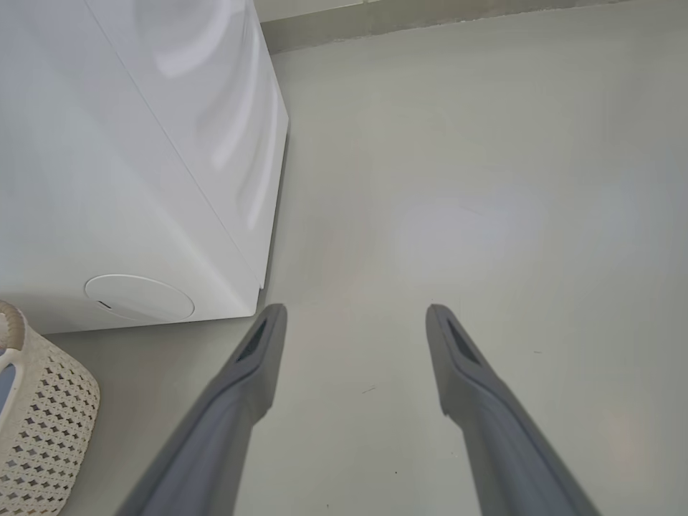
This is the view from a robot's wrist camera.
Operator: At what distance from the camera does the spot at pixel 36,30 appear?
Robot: I'd say 6.2 in.
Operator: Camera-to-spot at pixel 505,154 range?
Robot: Its depth is about 19.1 in.
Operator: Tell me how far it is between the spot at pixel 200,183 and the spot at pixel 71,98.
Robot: They're about 4.7 in apart.
